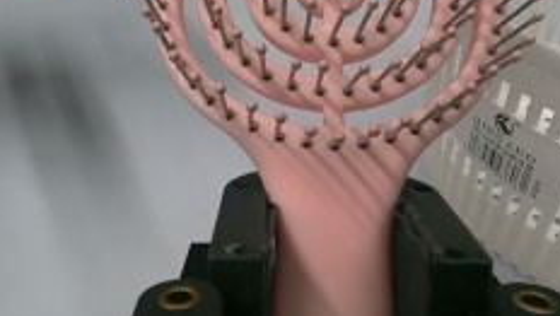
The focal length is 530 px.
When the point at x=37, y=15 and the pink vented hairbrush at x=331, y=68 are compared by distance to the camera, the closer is the pink vented hairbrush at x=331, y=68.
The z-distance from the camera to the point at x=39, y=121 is 30.5 cm.
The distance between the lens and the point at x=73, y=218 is 24.9 cm.
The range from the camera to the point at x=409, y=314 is 7.5 cm.
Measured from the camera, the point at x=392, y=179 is 7.7 cm away.
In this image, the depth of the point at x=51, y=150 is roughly 28.6 cm.
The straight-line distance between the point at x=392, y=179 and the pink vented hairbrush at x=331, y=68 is 1.9 cm.
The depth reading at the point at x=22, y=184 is 26.9 cm.
